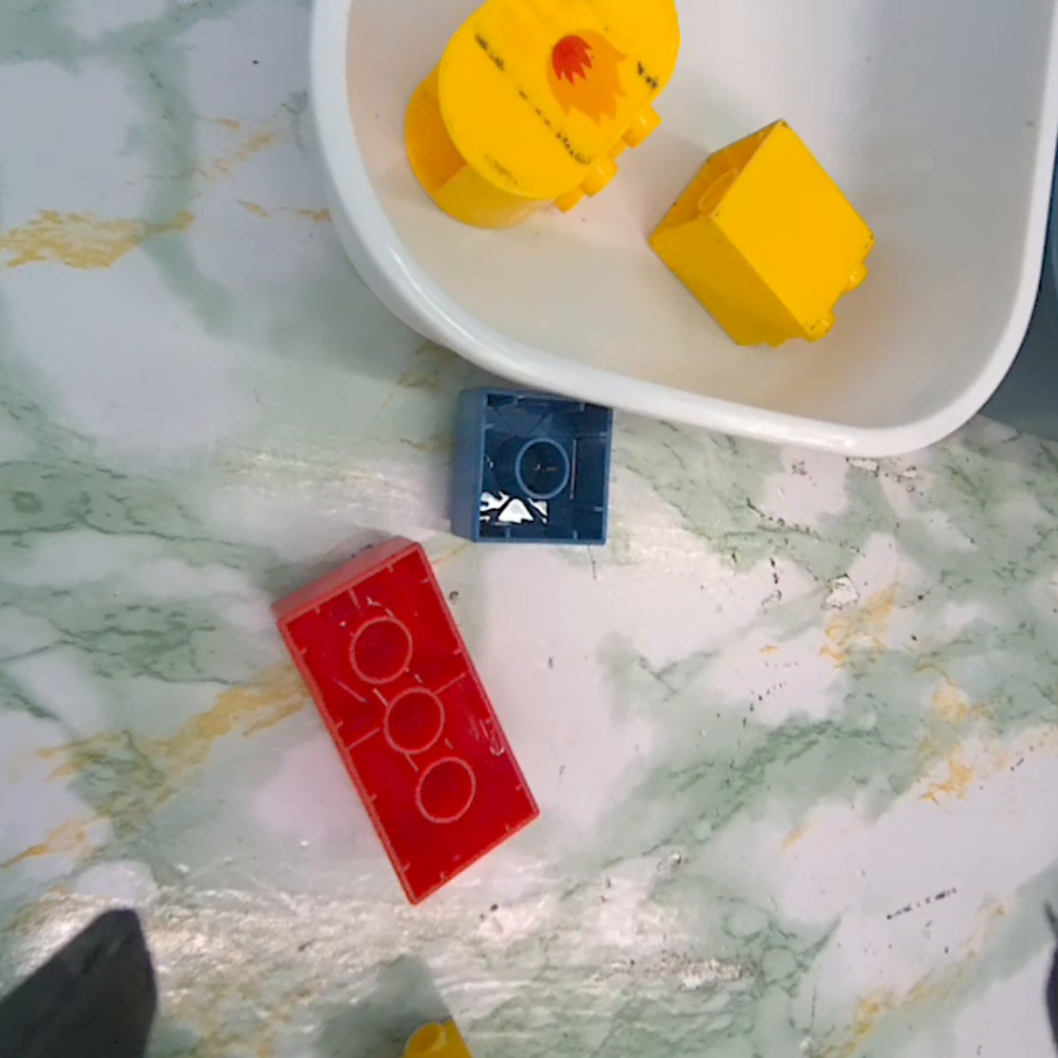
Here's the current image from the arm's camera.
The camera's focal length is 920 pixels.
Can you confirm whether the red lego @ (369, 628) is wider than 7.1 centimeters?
Nope.
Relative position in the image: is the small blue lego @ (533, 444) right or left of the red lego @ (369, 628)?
right
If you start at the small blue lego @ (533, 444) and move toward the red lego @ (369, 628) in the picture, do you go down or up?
down
